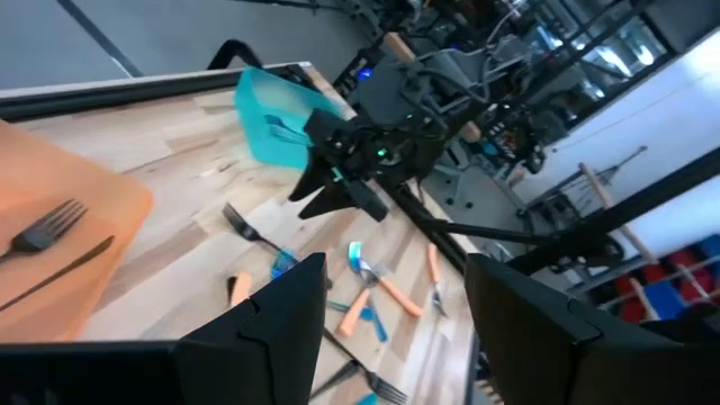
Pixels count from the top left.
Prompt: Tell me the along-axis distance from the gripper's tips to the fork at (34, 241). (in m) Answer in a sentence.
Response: The fork at (34, 241) is 0.199 m ahead.

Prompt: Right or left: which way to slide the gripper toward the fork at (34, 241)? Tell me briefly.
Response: Left.

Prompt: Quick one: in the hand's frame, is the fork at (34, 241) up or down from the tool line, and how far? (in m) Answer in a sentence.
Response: Move 0.087 m down.

